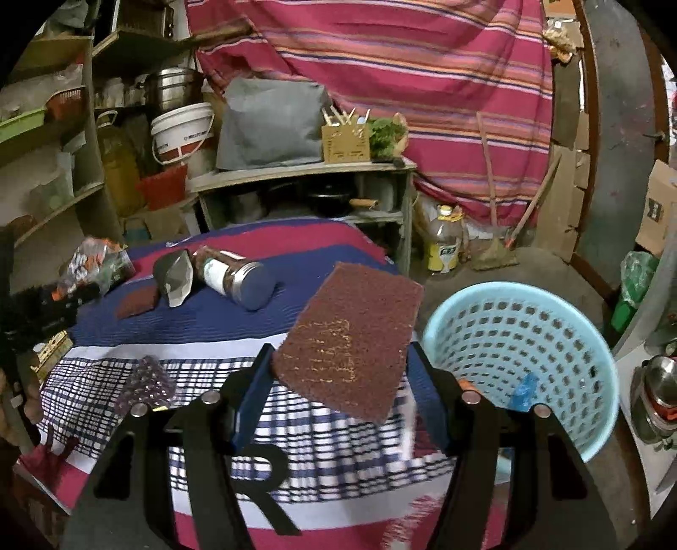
Operator: What's the distance from my viewpoint to the spot at (218,353) in cm? Roughly is fine. Digits only.
Robot: 26
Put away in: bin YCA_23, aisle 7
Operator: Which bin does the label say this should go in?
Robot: It should go in bin YCA_23.
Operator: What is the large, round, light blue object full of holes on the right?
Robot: It is a plastic basket.
Operator: camera to the spot at (460,369) distance pls
I need it in cm. Roughly is fine. Digits only.
Robot: 36
Operator: How far back from the lens is the spot at (352,256) in cm? Roughly is fine. Digits only.
Robot: 39
Operator: For this image, determine the depth of the blue basket at (562,322). I need it in cm. Roughly is fine. Digits only.
Robot: 25
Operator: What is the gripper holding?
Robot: A reddish-brown, rough-textured rectangular piece
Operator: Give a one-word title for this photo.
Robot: Storeroom
